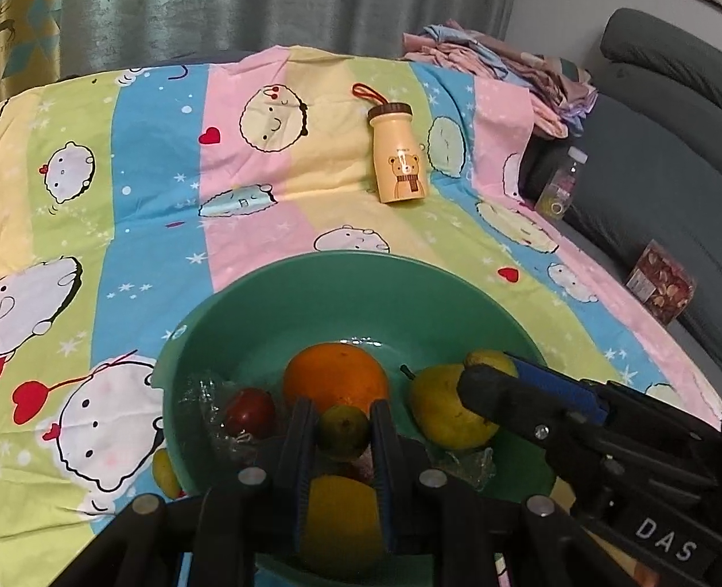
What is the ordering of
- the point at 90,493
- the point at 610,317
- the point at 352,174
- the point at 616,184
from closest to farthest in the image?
1. the point at 90,493
2. the point at 610,317
3. the point at 352,174
4. the point at 616,184

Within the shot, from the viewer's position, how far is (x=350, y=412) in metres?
0.114

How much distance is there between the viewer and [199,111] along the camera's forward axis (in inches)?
14.58

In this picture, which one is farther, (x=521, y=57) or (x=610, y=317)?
(x=521, y=57)

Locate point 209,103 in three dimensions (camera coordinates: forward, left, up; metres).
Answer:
(0.375, 0.190, 0.249)

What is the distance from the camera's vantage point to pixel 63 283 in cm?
27.1

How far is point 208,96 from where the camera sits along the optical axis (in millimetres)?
375

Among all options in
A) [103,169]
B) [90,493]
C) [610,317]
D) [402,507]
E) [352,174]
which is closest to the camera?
[402,507]

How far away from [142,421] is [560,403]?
0.785 feet

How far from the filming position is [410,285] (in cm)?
24.5

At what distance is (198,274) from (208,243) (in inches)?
2.26

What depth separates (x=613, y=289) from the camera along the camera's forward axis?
1.545 ft

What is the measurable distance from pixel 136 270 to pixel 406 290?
0.269 metres

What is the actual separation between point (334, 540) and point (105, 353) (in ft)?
0.747

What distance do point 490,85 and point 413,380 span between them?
582 millimetres

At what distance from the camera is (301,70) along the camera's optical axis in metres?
0.403

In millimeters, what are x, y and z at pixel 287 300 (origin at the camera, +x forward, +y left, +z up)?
(229, 49, -4)

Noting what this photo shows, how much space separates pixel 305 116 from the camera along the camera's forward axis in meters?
0.429

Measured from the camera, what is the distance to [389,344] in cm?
26.1

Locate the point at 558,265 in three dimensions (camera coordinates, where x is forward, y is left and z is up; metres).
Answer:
(0.469, -0.296, 0.047)

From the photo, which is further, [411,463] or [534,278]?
[534,278]

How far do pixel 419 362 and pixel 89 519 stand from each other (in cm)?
25.6

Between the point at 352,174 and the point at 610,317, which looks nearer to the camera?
the point at 610,317
